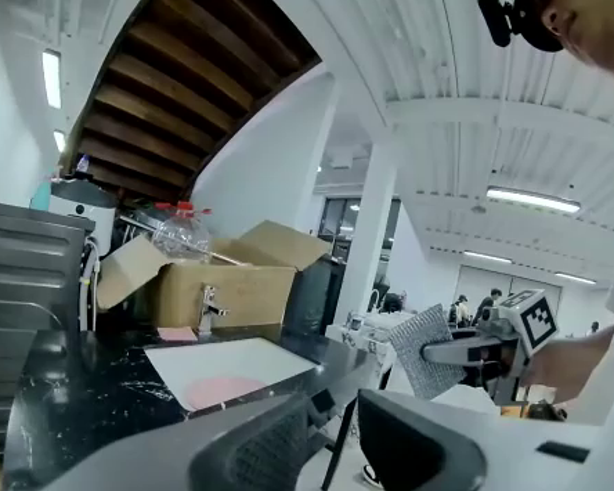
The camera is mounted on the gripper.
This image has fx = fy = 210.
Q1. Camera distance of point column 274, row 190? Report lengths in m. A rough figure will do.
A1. 1.54 m

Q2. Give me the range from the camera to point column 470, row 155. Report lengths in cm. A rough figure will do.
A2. 199 cm

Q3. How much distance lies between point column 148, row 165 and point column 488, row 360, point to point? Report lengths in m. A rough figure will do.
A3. 2.69 m

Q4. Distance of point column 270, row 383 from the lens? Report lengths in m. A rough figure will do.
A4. 0.43 m

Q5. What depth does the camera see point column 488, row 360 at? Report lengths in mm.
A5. 188 mm

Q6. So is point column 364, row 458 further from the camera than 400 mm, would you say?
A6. yes

